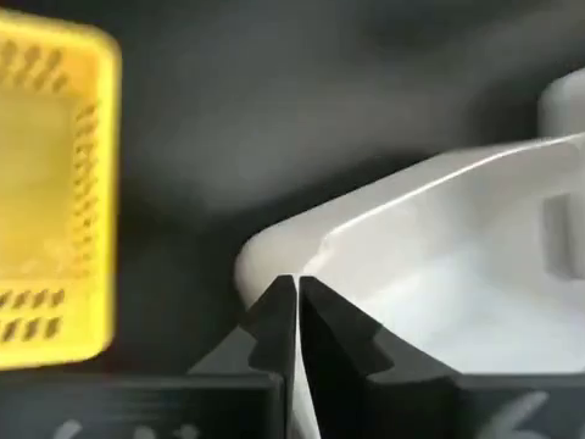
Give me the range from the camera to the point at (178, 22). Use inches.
7.5 in

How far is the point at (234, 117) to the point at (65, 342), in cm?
13.4 cm

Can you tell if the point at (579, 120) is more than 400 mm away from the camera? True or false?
false

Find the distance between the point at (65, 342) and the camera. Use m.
0.136 m

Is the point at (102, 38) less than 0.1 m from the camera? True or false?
false

